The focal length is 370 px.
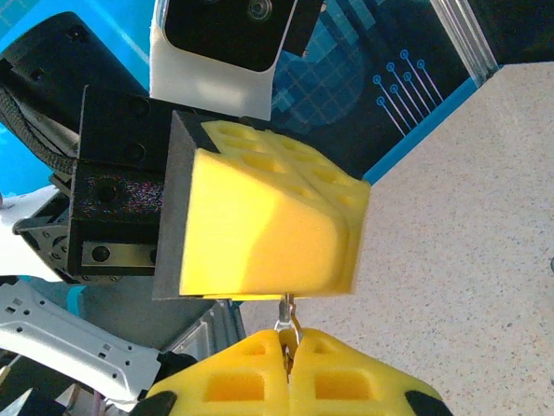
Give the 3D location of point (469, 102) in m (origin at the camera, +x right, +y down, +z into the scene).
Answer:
(0.368, -0.202, 0.689)

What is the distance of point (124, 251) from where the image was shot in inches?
5.47

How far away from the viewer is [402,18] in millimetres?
713

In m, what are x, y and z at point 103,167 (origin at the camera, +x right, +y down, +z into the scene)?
(-0.059, -0.014, 0.126)

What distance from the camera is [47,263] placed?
255mm

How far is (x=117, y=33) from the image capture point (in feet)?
2.010

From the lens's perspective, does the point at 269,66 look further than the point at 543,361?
No

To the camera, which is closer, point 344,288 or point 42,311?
point 344,288

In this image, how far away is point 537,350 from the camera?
31.9 cm

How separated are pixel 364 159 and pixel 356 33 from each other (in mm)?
248

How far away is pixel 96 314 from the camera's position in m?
0.750

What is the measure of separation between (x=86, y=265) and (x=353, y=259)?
4.15 inches

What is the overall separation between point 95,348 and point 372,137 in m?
0.626

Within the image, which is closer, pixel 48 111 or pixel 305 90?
pixel 48 111

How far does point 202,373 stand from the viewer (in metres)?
0.070

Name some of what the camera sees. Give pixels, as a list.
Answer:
- key [284, 314]

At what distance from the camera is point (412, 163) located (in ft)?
2.212

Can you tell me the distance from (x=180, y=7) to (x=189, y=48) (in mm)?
13
